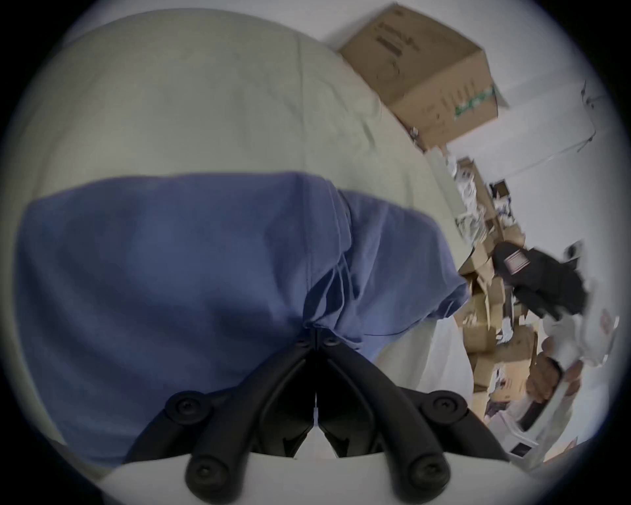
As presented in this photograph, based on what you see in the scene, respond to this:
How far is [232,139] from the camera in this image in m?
0.12

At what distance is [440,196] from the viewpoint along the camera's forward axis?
1.600ft

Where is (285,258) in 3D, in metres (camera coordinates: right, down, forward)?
(-0.018, 0.003, 0.110)

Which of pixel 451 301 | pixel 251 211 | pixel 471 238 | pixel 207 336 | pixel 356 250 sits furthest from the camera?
pixel 471 238

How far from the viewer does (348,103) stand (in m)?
0.28

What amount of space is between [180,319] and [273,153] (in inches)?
5.43

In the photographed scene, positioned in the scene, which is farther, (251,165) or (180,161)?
(251,165)

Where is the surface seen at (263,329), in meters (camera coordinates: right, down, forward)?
(-0.029, 0.043, 0.098)

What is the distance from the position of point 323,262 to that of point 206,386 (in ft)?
0.33

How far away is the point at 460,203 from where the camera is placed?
1.710 ft

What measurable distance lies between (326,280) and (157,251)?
0.10 metres

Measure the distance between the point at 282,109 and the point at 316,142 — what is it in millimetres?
56

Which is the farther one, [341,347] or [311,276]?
[311,276]

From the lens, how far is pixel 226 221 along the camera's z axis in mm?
99

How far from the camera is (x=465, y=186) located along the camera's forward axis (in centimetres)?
54.1

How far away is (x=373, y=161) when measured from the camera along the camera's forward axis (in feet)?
0.81

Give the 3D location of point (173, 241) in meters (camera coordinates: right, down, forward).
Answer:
(-0.074, -0.006, 0.079)

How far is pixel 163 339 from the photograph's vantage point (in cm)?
6.5

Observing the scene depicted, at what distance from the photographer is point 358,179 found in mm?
204

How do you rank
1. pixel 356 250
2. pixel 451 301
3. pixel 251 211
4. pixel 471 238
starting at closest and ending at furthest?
pixel 251 211
pixel 356 250
pixel 451 301
pixel 471 238

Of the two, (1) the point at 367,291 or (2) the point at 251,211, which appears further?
(1) the point at 367,291

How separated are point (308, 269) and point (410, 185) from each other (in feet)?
1.03

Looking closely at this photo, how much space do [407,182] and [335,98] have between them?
0.667 ft
